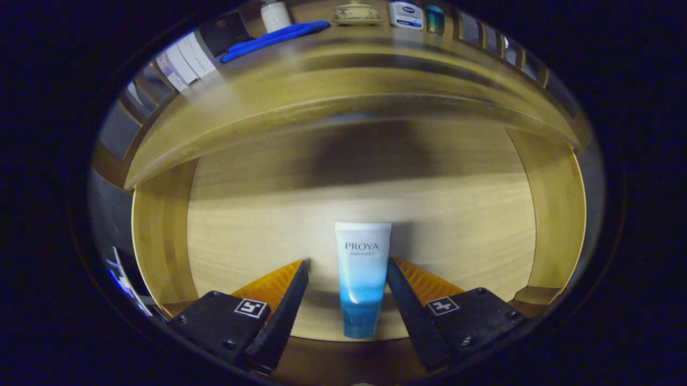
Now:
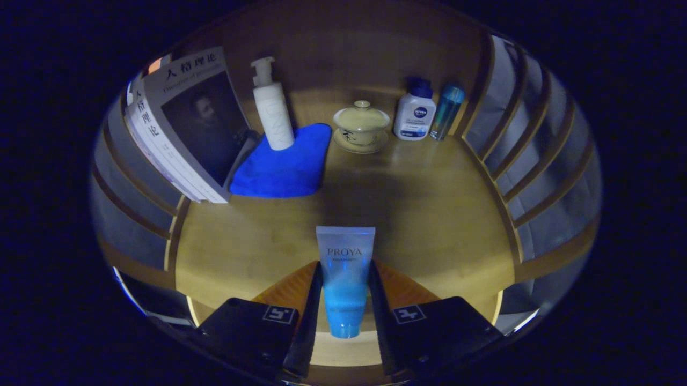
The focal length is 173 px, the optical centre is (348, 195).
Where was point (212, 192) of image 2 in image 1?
[205, 62]
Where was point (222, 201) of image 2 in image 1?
[211, 70]
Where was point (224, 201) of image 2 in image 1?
[213, 69]
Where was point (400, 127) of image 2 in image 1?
[395, 18]
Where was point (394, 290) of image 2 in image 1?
on the gripper
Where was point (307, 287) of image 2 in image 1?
on the gripper
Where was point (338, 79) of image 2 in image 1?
out of view
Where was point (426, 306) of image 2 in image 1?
on the gripper
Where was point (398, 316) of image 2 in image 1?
on the gripper
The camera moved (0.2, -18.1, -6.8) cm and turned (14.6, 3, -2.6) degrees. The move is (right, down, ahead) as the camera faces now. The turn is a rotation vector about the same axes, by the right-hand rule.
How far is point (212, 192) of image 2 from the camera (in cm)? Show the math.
In image 1: (205, 62)
Lens distortion: too large to triangulate
Estimated depth ≈ 18.2 cm
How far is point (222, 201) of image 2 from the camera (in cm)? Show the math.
In image 1: (211, 70)
Lens distortion: too large to triangulate
Estimated depth ≈ 20.5 cm
